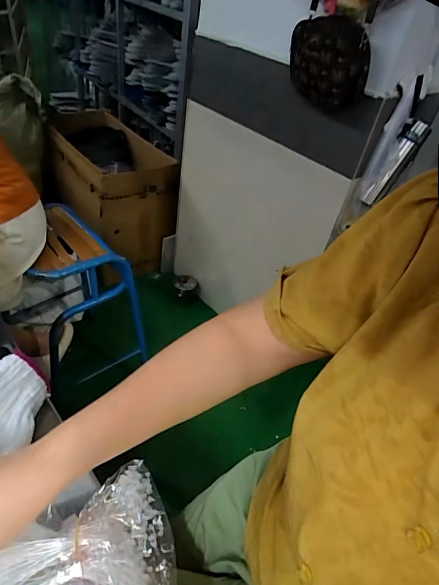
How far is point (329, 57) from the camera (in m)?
0.79
